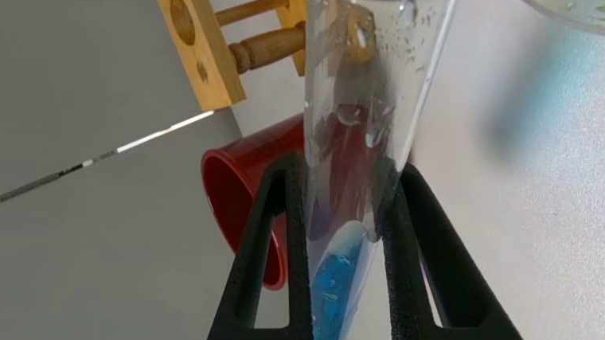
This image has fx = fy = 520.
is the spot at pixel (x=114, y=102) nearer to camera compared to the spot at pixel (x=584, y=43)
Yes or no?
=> no
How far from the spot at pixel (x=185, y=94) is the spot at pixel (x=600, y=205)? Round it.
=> I get 34 cm.
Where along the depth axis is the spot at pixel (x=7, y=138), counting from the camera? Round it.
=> The depth is 38 cm.
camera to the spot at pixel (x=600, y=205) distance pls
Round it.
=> Approximately 20 cm.
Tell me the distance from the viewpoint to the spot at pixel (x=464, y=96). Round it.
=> Close to 23 cm.
